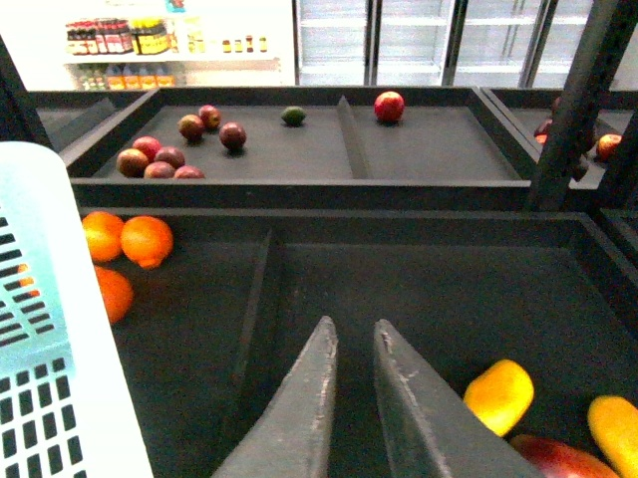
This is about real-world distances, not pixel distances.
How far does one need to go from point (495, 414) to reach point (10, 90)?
3.119ft

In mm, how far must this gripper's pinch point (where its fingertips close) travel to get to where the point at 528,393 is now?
506

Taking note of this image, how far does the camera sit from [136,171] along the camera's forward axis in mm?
1033

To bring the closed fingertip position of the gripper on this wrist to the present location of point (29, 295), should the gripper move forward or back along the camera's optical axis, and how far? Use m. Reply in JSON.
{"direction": "forward", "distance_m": 0.229}

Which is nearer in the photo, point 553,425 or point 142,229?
point 553,425

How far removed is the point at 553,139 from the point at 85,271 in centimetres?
74.0

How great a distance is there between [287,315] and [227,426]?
0.227 metres

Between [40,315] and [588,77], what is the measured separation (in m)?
0.754

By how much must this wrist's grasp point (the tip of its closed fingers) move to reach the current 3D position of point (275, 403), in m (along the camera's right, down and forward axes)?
(-0.015, 0.005, -0.032)

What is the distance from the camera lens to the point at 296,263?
2.546 ft

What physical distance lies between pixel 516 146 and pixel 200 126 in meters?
0.923

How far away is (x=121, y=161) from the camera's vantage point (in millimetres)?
1027

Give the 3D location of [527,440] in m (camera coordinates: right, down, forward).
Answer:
(0.244, 0.231, 0.461)

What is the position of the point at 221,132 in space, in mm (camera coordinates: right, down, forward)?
(-287, -326, 1166)

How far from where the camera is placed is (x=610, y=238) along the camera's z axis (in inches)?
28.36

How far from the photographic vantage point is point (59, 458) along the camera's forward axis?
30.1cm

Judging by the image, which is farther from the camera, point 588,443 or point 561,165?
point 561,165

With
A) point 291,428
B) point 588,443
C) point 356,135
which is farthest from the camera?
point 356,135

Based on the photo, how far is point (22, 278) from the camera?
307 mm

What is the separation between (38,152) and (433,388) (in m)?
0.293

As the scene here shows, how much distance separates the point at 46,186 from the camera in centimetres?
24.9

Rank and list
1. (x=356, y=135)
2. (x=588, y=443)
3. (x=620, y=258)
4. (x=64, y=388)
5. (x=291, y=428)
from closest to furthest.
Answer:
(x=291, y=428), (x=64, y=388), (x=588, y=443), (x=620, y=258), (x=356, y=135)

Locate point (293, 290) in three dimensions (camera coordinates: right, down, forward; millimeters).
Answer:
(-47, 84, 719)

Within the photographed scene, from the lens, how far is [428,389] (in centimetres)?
7.2

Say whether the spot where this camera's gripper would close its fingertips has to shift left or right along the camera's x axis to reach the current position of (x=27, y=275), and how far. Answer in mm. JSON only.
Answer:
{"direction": "left", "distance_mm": 235}

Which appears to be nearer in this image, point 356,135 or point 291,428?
point 291,428

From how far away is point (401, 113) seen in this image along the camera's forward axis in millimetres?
1322
